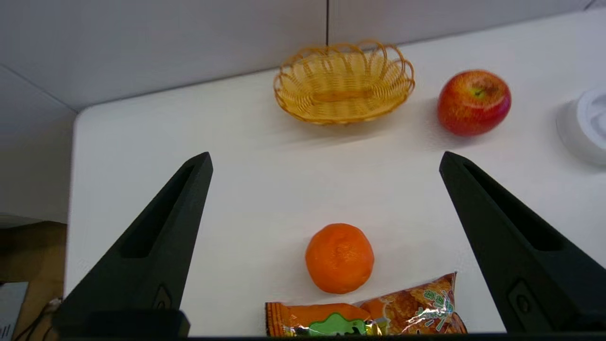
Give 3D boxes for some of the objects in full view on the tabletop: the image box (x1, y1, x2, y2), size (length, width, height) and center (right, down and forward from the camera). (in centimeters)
red apple: [438, 70, 511, 136]; [7.5, 7.2, 7.1]; [21.2, -7.6, 39.3] cm
yellow wicker basket: [273, 41, 415, 125]; [20.1, 11.9, 4.8]; [6.6, -11.3, 43.0] cm

